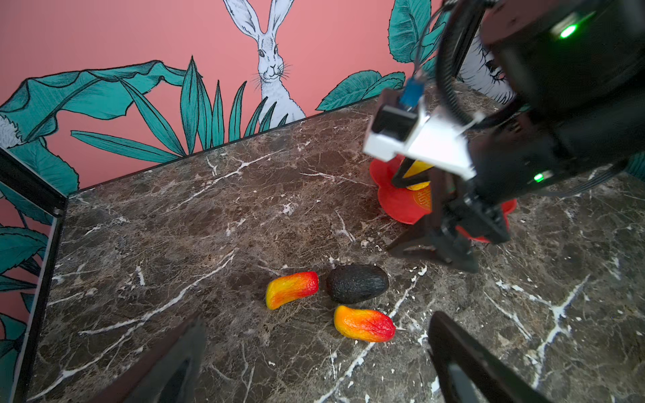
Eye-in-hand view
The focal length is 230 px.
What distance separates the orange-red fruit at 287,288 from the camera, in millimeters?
327 millimetres.
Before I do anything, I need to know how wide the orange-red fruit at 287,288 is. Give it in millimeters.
34 millimetres.
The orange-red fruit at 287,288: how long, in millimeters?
79 millimetres.
